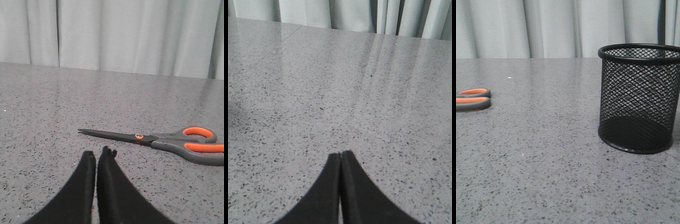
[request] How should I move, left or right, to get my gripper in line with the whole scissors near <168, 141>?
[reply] Right, as far as I can tell.
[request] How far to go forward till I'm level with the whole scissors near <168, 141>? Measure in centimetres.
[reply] The whole scissors near <168, 141> is 15.9 cm ahead.
